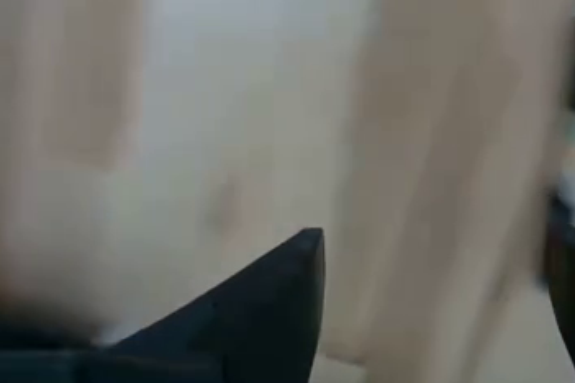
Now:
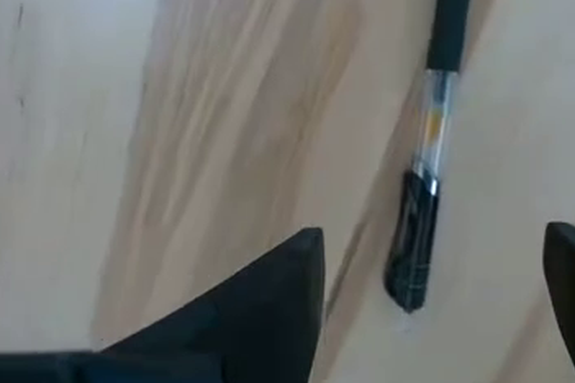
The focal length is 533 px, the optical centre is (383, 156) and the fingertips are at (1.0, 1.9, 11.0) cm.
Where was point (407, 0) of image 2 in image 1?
[549, 57]
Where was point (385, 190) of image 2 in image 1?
[535, 206]
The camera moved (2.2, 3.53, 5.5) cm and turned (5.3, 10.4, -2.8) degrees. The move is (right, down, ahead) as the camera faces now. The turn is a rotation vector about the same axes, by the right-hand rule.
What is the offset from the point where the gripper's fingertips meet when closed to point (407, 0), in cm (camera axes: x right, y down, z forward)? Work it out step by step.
In image 1: (549, 57)
Lens distortion: small
Corrected for the turn = (549, 57) rotated by (-5.3, -10.4, 2.8) degrees = (449, 116)
Shift in y = 116 - 0 = 116 px
Pixels from centre = 116 - 156 = -40 px
Depth = (focal length * move down - pixels from centre * move ahead) / shift = (533 * 3.53 - (-40) * 5.5) / 116 = (1881.49 - (-220)) / 116 = 2101.49 / 116 = 18.1 cm
Right of the camera = (x - centre x) * depth / focal length = (407 - 383) * 18.1 / 533 = 0.8 cm
Down from the camera = (y - centre y) * depth / focal length = (0 - 156) * 18.1 / 533 = -5.3 cm
From the fingertips = (right, down, depth) - fingertips = (0.8, -5.3, 18.1) - (1.0, 1.9, 11.0) = (-0.2, -7.2, 7.1) cm
Would closing now pinch that exact spot? no
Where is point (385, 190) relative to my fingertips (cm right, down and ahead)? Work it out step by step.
In image 1: (535, 206)
Lens distortion: small
Corrected for the turn = (535, 206) rotated by (-5.3, -10.4, 2.8) degrees = (432, 259)
Shift in y = 259 - 190 = 69 px
Pixels from centre = 259 - 156 = 103 px
Depth = (focal length * move down - pixels from centre * move ahead) / shift = (533 * 3.53 - 103 * 5.5) / 69 = (1881.49 - 566.5) / 69 = 1314.99 / 69 = 19.1 cm
Right of the camera = (x - centre x) * depth / focal length = (385 - 383) * 19.1 / 533 = 0.1 cm
Down from the camera = (y - centre y) * depth / focal length = (190 - 156) * 19.1 / 533 = 1.2 cm
From the fingertips = (right, down, depth) - fingertips = (0.1, 1.2, 19.1) - (1.0, 1.9, 11.0) = (-0.9, -0.7, 8.1) cm
Would closing now pinch that exact spot? no
